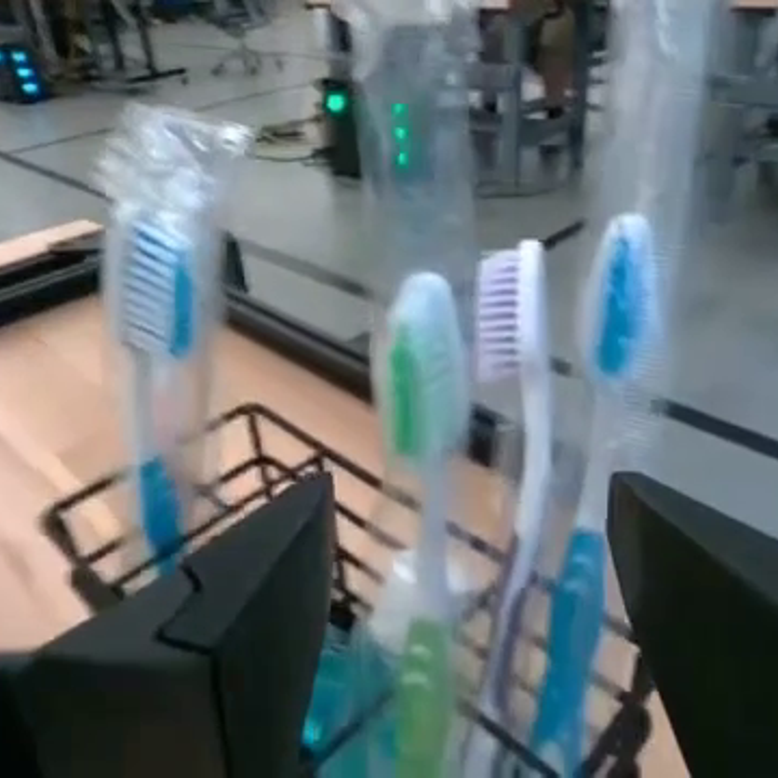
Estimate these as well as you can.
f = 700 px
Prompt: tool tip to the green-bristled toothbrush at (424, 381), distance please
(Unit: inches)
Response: 0.8 in

